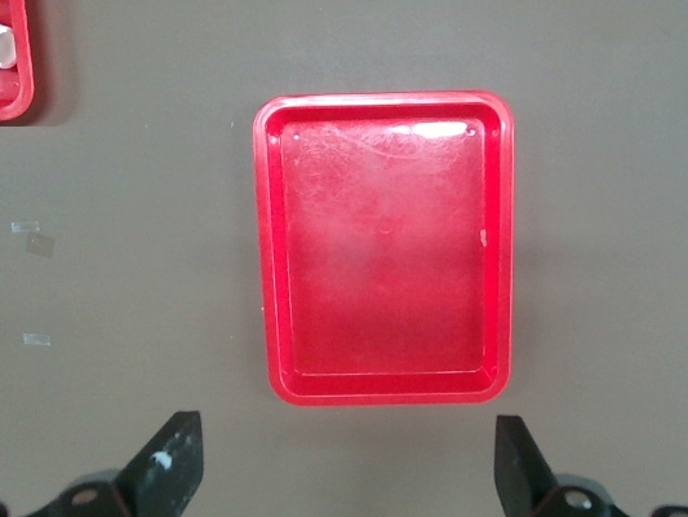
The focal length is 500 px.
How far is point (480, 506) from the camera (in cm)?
60.5
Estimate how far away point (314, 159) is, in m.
0.540
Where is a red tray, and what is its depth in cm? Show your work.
Location: (385, 189)
Edge pixels: (382, 94), (388, 403)
Size in the image = sqrt((388 - 382)**2 + (403 - 94)**2) = 309 px
Actual size ~ 33.2 cm
Distance = focal length * actual size / size in the image = 500 * 33.2 / 309 = 53.7 cm
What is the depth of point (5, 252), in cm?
56.1
